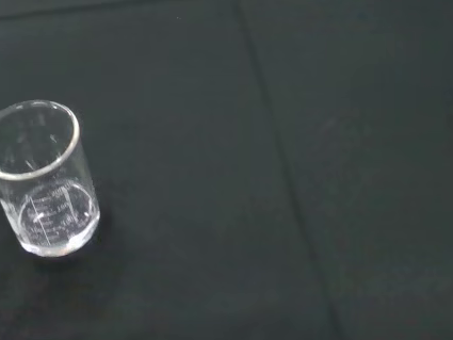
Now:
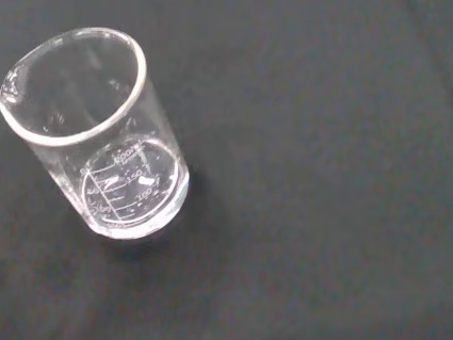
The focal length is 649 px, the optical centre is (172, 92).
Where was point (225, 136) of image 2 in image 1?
[129, 187]
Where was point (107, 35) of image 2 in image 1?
[54, 107]
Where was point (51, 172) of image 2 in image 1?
[1, 199]
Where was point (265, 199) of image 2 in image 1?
[153, 233]
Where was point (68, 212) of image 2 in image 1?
[7, 233]
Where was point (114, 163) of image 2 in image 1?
[47, 198]
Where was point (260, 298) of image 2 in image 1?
[142, 301]
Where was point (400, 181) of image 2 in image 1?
[245, 226]
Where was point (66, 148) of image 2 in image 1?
[14, 183]
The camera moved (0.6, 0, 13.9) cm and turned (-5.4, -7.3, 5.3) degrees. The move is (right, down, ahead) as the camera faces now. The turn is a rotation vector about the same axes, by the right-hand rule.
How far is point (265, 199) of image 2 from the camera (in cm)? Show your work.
Match in image 1: (153, 233)
Lens distortion: small
Corrected for the turn = (153, 233) rotated by (5.4, 7.3, -5.3) degrees = (246, 168)
Parallax in y = 168 - 199 = -31 px
Pixels from centre = 168 - 92 = 76 px
Depth = (focal length · move down - pixels from centre · move ahead) / parallax = (649 · 0 - 76 · 13.9) / (-31) = (0 - 1056.4) / (-31) = -1056.4 / (-31) = 34.1 cm
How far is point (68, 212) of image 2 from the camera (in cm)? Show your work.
Match in image 1: (7, 233)
Lens distortion: small
Corrected for the turn = (7, 233) rotated by (5.4, 7.3, -5.3) degrees = (105, 178)
Parallax in x = 105 - 68 = 37 px
Pixels from centre = 105 - 172 = -67 px
Depth = (focal length · move right - pixels from centre · move ahead) / parallax = (649 · 0.6 - (-67) · 13.9) / 37 = (389.4 - (-931.3)) / 37 = 1320.7 / 37 = 35.7 cm
